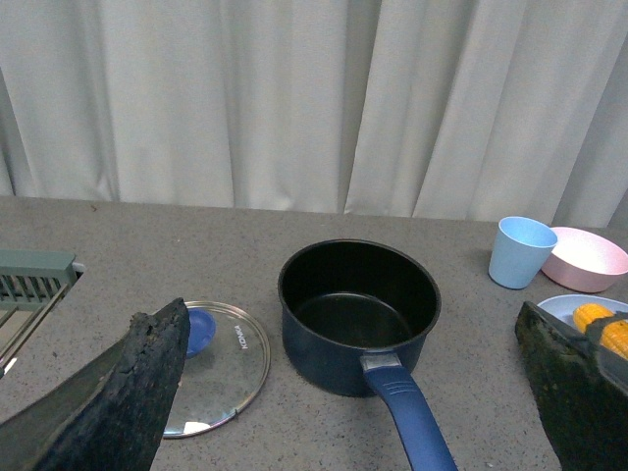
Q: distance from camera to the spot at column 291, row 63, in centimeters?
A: 56.6 centimeters
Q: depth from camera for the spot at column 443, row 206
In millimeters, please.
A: 702 millimeters
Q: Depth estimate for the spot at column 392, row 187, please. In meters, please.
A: 0.688 meters
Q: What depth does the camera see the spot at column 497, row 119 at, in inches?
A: 24.7 inches
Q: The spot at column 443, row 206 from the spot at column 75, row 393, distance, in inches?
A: 27.5 inches
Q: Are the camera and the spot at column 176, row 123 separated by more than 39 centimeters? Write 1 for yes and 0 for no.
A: 1
